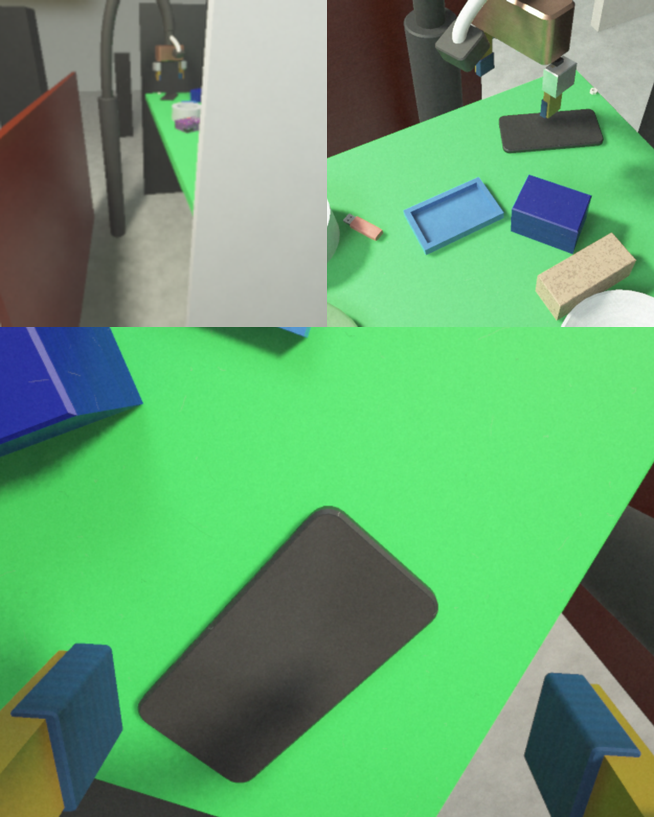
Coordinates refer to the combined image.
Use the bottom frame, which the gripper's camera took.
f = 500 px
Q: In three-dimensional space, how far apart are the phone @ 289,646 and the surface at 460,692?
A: They're about 8 cm apart.
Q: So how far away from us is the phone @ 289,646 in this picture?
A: 22 cm from the camera.
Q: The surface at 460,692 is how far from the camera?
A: Around 23 cm.
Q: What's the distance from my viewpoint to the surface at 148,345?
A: Approximately 18 cm.
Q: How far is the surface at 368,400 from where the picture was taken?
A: 19 cm.
